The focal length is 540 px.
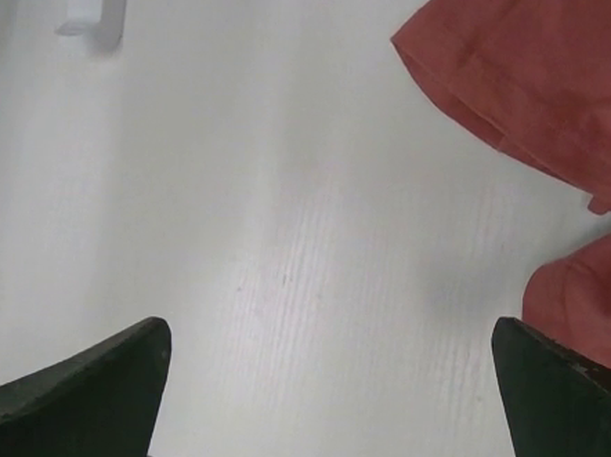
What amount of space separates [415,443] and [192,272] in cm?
16.9

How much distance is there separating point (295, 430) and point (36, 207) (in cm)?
25.4

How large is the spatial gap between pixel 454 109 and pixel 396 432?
6.74 inches

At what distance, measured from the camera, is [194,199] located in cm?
34.6

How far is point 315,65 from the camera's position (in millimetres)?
308

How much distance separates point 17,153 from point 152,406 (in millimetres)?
351

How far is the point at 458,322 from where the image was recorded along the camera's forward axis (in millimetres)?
268

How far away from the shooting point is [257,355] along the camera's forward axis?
32.2cm

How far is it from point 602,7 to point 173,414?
0.329 metres

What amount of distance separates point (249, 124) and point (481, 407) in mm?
205

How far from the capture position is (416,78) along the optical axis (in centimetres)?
27.8

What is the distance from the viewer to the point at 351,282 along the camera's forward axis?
0.970 feet

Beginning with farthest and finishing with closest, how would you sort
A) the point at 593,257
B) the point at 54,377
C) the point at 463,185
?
the point at 463,185 > the point at 593,257 > the point at 54,377

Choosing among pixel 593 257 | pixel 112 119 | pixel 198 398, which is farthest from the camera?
pixel 112 119

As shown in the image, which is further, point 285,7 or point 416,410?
point 285,7

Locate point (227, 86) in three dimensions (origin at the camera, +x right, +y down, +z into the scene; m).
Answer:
(-0.047, -0.086, 0.336)

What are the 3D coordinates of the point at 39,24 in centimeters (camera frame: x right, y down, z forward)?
(-19.3, -14.8, 41.2)

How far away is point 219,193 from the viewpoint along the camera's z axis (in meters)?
0.337

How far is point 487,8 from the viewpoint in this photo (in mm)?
258

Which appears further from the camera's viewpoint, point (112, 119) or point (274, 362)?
point (112, 119)

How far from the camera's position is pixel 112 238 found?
37.7 cm

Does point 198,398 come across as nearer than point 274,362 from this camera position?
No

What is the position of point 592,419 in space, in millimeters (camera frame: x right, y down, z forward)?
(50, 33, 89)
